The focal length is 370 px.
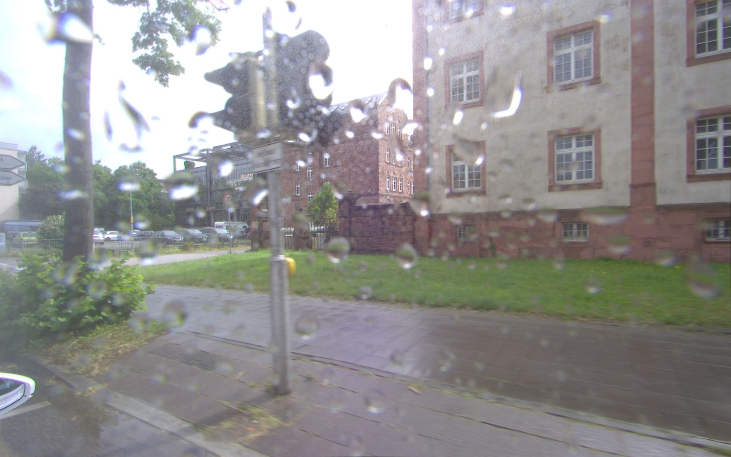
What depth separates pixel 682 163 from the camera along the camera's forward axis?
36.8ft

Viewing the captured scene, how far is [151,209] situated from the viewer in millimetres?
71768

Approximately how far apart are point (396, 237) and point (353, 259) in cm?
361

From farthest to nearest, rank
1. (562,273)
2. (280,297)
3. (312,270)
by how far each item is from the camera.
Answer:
1. (312,270)
2. (562,273)
3. (280,297)

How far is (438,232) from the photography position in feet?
50.2

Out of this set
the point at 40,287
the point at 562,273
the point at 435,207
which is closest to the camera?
the point at 40,287

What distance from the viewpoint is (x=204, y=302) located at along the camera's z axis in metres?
7.06

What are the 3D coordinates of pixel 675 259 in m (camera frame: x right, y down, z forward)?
(9.36, 0.71, 11.32)

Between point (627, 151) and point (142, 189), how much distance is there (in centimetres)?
7894

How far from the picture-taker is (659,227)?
11.5 metres

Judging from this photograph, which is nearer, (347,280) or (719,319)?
(719,319)

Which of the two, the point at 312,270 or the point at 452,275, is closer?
the point at 452,275

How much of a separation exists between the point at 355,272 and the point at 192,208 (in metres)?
76.4

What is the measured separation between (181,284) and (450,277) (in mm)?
6800

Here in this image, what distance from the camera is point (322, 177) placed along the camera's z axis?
5755cm

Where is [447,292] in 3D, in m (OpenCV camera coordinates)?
(1.47, 0.99, 6.75)

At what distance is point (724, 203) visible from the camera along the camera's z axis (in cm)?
1073

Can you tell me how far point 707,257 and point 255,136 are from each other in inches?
533

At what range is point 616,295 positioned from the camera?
6.05 metres

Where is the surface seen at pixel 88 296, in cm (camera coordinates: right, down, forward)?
(-387, 82, 521)

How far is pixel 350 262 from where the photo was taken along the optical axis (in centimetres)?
1189

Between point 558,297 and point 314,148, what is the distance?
4619mm

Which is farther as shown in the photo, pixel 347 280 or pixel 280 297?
pixel 347 280
